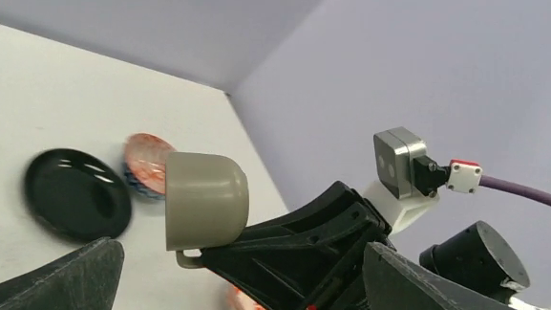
Poking the black plate near column 75, row 191 so it moves toward the image's vertical centre line: left or right side?
left
If a grasp were aimed at the exact centre of this view, on which side of the gripper would the patterned bowl near column 148, row 149 be, left or right?
left
